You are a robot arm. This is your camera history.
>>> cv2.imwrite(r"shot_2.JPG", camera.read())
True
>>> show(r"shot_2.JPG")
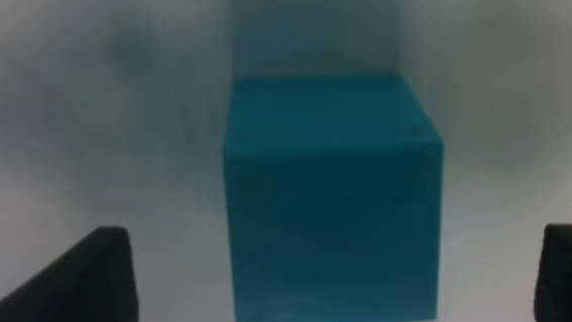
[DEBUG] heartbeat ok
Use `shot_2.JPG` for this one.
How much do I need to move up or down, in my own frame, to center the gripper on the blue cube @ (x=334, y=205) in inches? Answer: 0.6 up
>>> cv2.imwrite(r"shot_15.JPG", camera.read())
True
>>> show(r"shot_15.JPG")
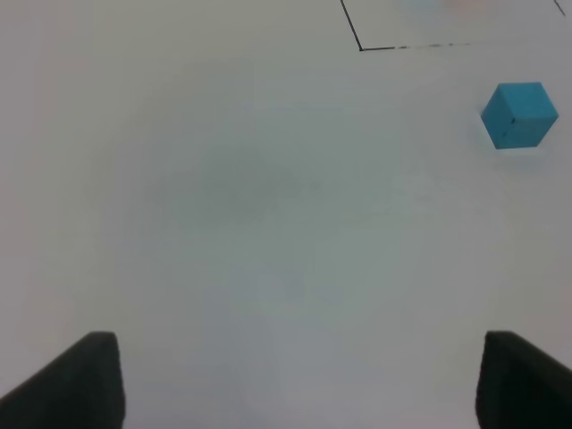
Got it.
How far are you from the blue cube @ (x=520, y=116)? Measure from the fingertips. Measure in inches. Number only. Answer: 13.4
